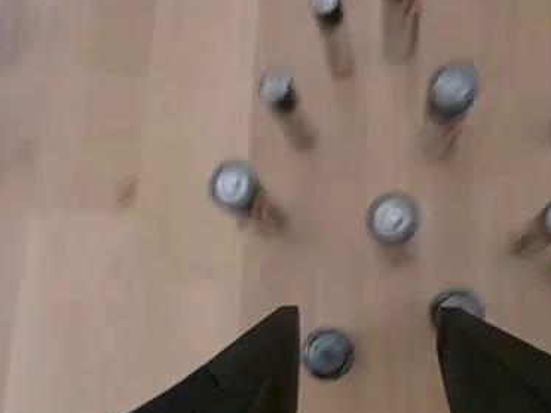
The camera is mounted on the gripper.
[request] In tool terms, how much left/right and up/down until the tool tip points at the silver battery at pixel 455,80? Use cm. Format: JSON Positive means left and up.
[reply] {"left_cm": -2.4, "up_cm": 5.2}
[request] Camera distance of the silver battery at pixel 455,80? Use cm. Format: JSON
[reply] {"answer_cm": 13.7}
